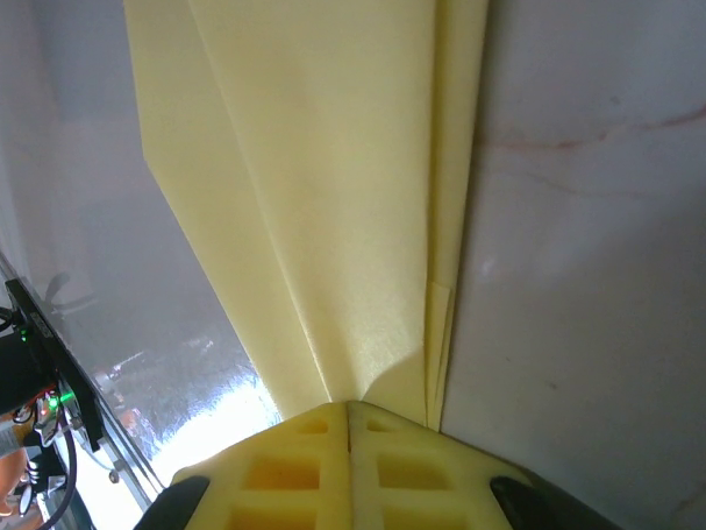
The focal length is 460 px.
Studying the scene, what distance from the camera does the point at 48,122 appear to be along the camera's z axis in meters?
0.188

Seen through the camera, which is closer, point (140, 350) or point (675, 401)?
point (675, 401)

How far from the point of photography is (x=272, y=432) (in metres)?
0.077

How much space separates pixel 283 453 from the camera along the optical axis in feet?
0.234

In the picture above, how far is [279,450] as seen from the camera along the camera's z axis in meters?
0.072

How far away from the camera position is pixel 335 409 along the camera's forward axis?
8.6cm

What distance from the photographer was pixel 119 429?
0.298m

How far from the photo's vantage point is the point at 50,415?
1.289 ft

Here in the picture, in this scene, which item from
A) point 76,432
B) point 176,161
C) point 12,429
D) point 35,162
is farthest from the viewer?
point 12,429

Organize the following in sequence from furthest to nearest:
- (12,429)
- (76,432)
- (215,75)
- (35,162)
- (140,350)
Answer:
(12,429) > (76,432) > (35,162) > (140,350) > (215,75)

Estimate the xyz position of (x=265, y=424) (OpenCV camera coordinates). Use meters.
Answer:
(-0.025, 0.045, 0.130)

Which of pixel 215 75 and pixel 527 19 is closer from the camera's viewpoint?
pixel 527 19

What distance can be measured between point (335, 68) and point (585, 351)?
50 millimetres

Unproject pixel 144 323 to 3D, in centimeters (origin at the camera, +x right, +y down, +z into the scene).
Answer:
(-8.2, 2.3, 17.9)

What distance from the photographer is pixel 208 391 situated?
15.2 cm

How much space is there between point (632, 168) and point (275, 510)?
2.27 inches

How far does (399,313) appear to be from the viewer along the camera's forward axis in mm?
74

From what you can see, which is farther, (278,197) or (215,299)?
(215,299)

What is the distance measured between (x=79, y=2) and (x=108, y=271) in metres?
0.105

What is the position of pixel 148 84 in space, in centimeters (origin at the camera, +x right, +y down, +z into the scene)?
(-5.1, -4.5, 11.1)

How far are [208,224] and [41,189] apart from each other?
0.597 feet

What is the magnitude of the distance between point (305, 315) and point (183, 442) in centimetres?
13.7
